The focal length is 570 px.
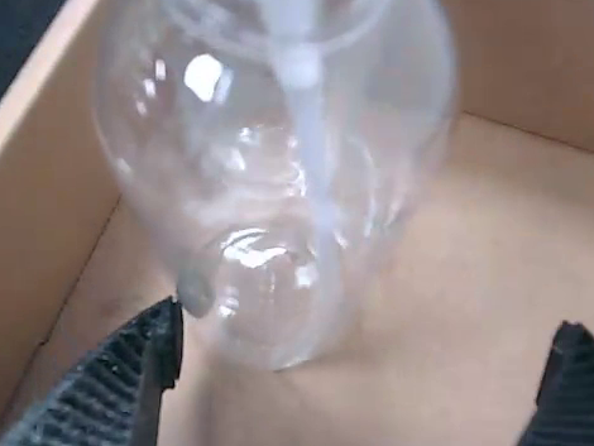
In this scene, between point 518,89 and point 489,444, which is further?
point 518,89

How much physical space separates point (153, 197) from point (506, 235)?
92 mm

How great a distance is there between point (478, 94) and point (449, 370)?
0.07m

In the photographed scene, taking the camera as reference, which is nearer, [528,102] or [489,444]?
[489,444]

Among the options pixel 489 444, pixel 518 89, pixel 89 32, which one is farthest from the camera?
pixel 518 89

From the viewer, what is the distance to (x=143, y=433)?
9.4 cm

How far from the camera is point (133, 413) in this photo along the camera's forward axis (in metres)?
0.09

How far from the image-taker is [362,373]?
13.6 centimetres

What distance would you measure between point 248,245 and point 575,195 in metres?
0.09

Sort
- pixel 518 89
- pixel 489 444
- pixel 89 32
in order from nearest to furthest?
pixel 89 32, pixel 489 444, pixel 518 89

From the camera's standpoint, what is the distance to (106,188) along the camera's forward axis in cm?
14.2

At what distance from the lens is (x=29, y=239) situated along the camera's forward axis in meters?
0.11

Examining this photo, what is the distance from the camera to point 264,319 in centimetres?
13.8

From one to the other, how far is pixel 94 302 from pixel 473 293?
3.70 inches

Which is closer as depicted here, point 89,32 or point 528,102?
point 89,32

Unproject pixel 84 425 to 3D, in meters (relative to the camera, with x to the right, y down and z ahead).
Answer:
(-0.034, 0.032, 0.089)

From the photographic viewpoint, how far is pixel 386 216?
15.3cm

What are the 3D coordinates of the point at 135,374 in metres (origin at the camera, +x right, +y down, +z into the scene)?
(-0.029, 0.027, 0.101)

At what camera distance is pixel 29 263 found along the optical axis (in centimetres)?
11.7

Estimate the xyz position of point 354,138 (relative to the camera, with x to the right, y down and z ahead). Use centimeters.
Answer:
(1.6, -2.3, 16.0)

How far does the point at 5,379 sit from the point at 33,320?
0.046ft

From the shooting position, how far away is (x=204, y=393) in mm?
131

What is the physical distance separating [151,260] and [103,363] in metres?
0.04
